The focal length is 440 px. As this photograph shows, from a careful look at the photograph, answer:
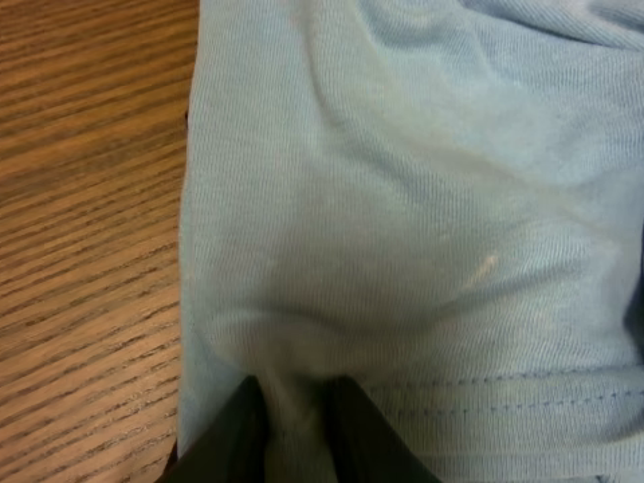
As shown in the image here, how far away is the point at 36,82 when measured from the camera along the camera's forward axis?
0.375 feet

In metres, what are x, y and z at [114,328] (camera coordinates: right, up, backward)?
(-0.050, -0.021, -0.101)

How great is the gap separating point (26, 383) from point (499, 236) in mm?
112

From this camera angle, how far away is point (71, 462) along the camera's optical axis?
0.093 metres

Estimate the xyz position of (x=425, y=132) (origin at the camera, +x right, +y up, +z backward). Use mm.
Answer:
(26, 27, -110)

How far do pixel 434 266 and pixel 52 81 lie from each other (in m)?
0.112

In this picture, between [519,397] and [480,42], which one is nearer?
[519,397]

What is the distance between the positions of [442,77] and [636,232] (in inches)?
2.43

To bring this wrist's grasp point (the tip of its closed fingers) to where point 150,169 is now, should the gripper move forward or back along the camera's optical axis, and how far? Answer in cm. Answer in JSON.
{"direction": "forward", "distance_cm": 1.8}

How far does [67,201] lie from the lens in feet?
0.352

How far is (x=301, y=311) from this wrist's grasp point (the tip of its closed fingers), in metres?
0.019

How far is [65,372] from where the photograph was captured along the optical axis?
0.097m

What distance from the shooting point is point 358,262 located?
0.330 feet

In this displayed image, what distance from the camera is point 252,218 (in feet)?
0.332

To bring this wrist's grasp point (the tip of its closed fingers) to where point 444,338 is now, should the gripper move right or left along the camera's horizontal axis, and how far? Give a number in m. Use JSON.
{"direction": "right", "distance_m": 0.032}

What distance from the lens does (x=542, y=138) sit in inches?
4.57

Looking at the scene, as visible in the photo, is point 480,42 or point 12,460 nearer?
point 12,460

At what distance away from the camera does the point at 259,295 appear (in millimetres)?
98

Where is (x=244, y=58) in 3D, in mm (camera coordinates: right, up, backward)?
(-20, 47, -110)

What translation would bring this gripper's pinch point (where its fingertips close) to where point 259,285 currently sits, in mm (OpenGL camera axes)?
(-9, 25, -4)

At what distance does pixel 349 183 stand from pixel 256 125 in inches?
1.06

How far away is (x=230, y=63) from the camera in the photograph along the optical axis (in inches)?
4.33

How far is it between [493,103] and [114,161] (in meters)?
0.101

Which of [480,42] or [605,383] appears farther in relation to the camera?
[480,42]
